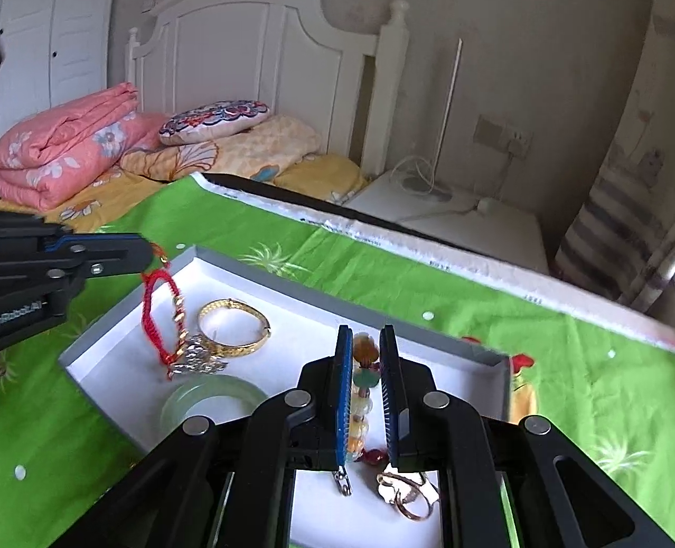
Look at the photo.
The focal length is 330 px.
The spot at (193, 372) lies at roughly 207 millimeters from the camera.
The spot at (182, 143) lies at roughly 847 millimeters from the camera.
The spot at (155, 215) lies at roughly 363 millimeters from the camera.
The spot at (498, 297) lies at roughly 319 millimeters from the camera.
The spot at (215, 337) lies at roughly 243 millimeters from the camera.
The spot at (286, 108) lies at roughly 1049 millimeters from the camera.
